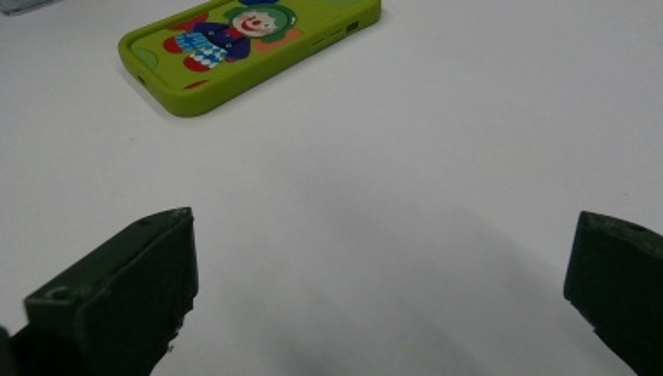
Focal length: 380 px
1. Point (655, 211) nearer to the lens than the green phone case located at (253, 42)? Write 1 for yes and 0 for no.
1
2. how much deeper in the frame is point (154, 117) than point (571, 218)
I need it in centimeters.
approx. 4.5 cm
3. Estimate how far from the lens point (636, 26) is. I need it in centimeters.
approx. 23.7 cm
4. How far is the green phone case located at (253, 42) from point (282, 89)? I need it in centimeters.
approx. 3.5 cm
5. depth from camera for point (282, 89)
I need it in centimeters.
approx. 20.6 cm
6. Estimate depth: point (361, 72). I need it in centimeters.
approx. 21.4 cm
7. Please tell me the depth of point (303, 82) as seen from the camera. I need it in centimeters.
approx. 21.0 cm
